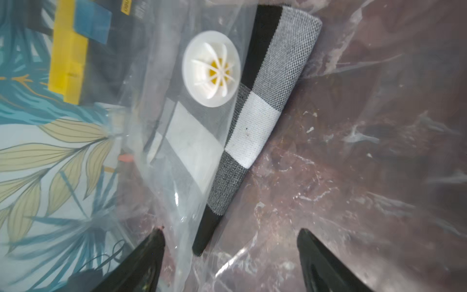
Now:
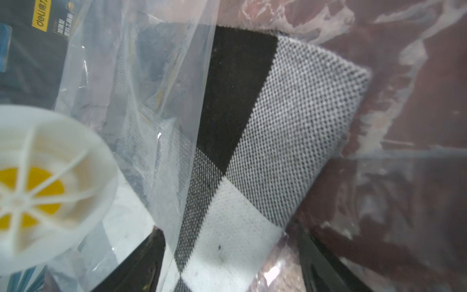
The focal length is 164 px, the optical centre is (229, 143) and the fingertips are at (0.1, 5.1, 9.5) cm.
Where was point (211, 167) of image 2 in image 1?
[244, 88]
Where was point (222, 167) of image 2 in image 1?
[250, 86]
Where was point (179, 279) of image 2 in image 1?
[223, 151]
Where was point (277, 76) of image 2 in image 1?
[280, 28]
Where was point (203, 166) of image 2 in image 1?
[240, 89]
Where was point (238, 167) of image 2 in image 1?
[258, 83]
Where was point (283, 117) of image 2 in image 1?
[282, 49]
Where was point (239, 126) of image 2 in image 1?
[260, 60]
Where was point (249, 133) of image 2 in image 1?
[265, 63]
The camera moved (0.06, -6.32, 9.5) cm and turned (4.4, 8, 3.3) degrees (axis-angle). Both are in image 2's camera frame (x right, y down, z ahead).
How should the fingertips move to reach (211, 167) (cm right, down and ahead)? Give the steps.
Same point in image 1: (244, 88)
Lens distortion: small, but non-square pixels can throw off triangulation
Estimated depth ≈ 13.0 cm
Right of the camera = (x - centre x) * depth / focal length = (211 - 229) * 13.0 / 164 = -1.4 cm
Down from the camera = (y - centre y) * depth / focal length = (167 - 143) * 13.0 / 164 = 1.9 cm
From the fingertips = (right, down, depth) - fingertips = (-1.4, 1.9, 13.0) - (0.1, 5.1, 9.5) = (-1.5, -3.2, 3.5) cm
Between the fingers? no
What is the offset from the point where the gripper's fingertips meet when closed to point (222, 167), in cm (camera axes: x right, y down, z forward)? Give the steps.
Same point in image 1: (250, 86)
Lens distortion: small, but non-square pixels can throw off triangulation
Estimated depth ≈ 12.3 cm
Right of the camera = (x - centre x) * depth / focal length = (222 - 229) * 12.3 / 164 = -0.5 cm
Down from the camera = (y - centre y) * depth / focal length = (167 - 143) * 12.3 / 164 = 1.8 cm
From the fingertips = (right, down, depth) - fingertips = (-0.5, 1.8, 12.3) - (0.1, 5.1, 9.5) = (-0.6, -3.3, 2.8) cm
Between the fingers? no
